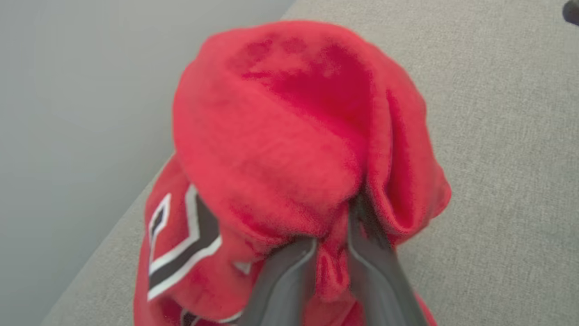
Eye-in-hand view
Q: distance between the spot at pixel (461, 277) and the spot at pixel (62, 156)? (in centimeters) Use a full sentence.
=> distance from the spot at pixel (461, 277) to the spot at pixel (62, 156) is roughly 51.1 cm
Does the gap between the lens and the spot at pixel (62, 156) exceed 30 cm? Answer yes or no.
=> yes
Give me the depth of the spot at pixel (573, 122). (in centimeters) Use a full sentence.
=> Seen from the camera, the spot at pixel (573, 122) lies at a depth of 28.7 cm.
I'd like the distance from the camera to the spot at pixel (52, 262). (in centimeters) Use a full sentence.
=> The spot at pixel (52, 262) lies at roughly 51.9 cm from the camera.
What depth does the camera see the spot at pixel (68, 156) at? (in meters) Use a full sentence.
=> The spot at pixel (68, 156) has a depth from the camera of 0.492 m.
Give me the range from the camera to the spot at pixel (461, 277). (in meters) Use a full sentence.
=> The range from the camera to the spot at pixel (461, 277) is 0.233 m.
